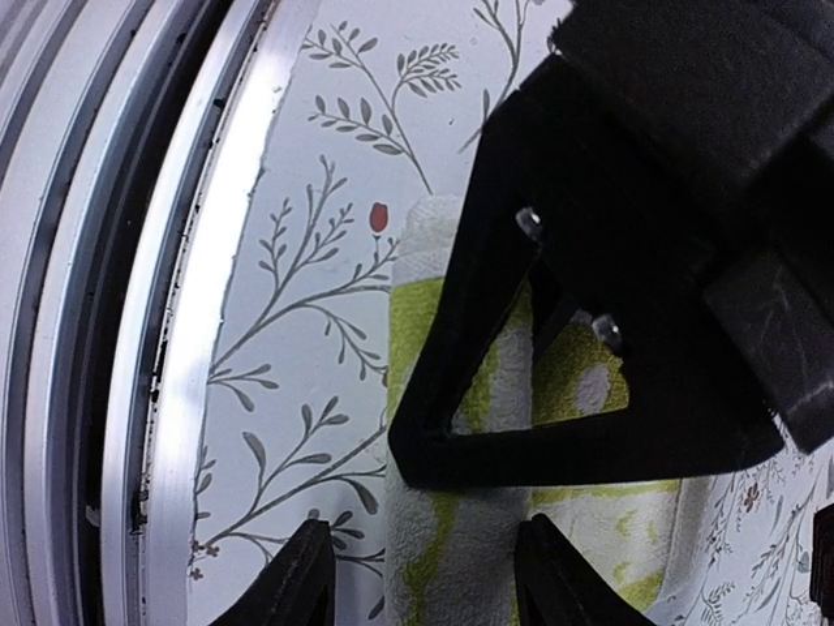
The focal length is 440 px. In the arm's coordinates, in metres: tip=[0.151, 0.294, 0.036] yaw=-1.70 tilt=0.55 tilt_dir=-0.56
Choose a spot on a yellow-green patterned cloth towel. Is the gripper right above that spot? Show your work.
Yellow-green patterned cloth towel: at (450, 541)
Going straight down, the gripper lands at: (420, 531)
Offset right in the image ≈ 0.006 m
Offset up in the image ≈ -0.003 m
Image right, in the arm's axes = (cos(yaw), sin(yaw)) = (cos(-1.70), sin(-1.70)) = (-0.129, -0.992)
Image up, in the arm's axes = (-sin(yaw), cos(yaw)) = (0.992, -0.129)
Move = offset right × image right + offset up × image up = 0.006 × (-0.129, -0.992) + (-0.003) × (0.992, -0.129) = (-0.004, -0.006) m
Target = tip + move = (0.151, 0.294) + (-0.004, -0.006) = (0.147, 0.288) m
Length of the move = √((-0.004)² + (-0.006)²) = 0.007 m
Lined up (within 0.02 m)? 0.007 < 0.02, so yes
